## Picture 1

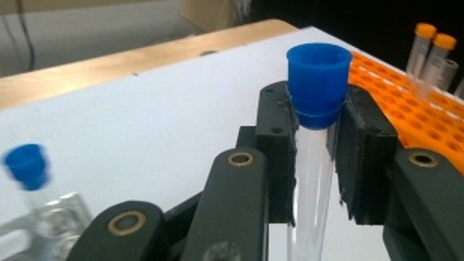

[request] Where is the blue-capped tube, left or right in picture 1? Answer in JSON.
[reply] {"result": "right"}
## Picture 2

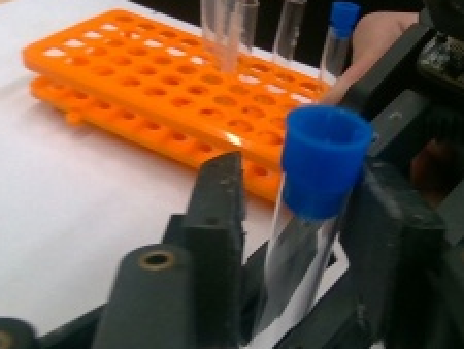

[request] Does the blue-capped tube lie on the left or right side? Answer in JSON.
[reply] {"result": "right"}
